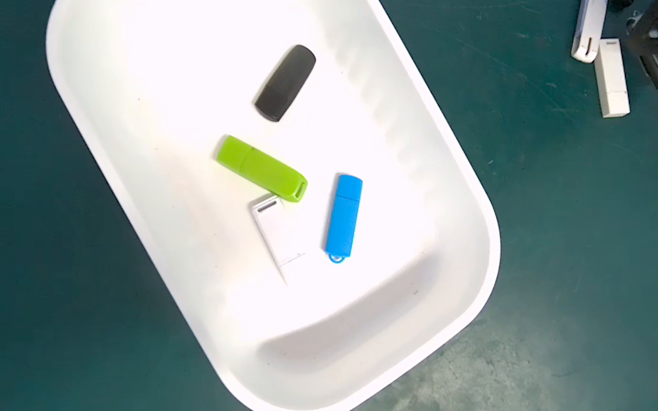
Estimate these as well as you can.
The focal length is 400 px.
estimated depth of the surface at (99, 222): 0.249m.
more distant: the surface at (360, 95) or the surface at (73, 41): The surface at (360, 95).
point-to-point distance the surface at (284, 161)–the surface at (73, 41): 0.121m.
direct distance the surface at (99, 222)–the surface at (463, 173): 0.216m.
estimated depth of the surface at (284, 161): 0.262m.
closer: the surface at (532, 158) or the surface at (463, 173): The surface at (463, 173).
